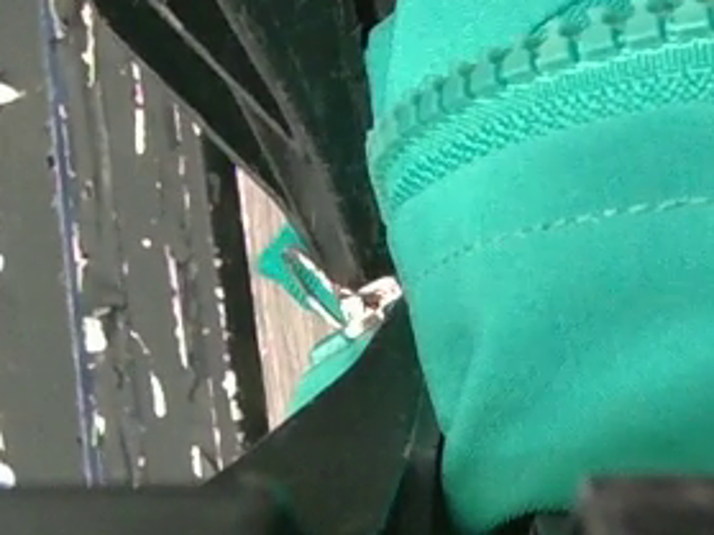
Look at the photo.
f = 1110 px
distance from camera to the spot at pixel column 584, row 231: 0.086 m.
nearer to lens (the spot at pixel column 167, row 390 / the spot at pixel column 446, row 270): The spot at pixel column 446, row 270.
distance from camera to the spot at pixel column 318, row 216: 0.180 m.
